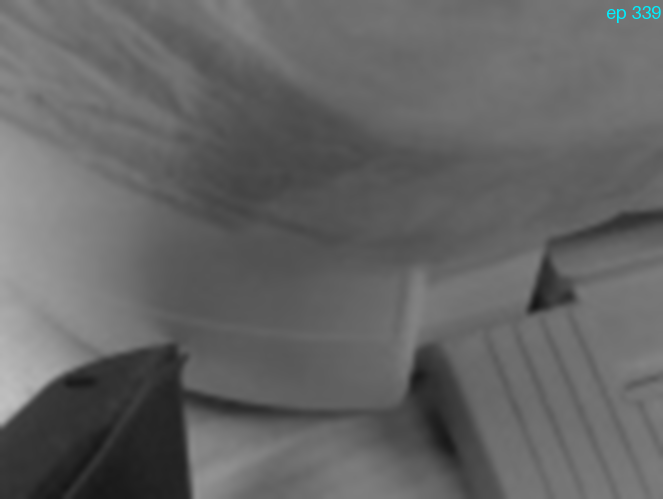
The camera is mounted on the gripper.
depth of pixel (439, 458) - 117 mm
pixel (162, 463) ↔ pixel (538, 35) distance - 47 mm
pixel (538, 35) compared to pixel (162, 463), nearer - Pixel (538, 35)
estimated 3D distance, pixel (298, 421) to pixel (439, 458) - 17 mm
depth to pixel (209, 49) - 66 mm
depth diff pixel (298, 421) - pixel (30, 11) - 51 mm
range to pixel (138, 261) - 90 mm
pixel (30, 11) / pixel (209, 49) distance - 12 mm
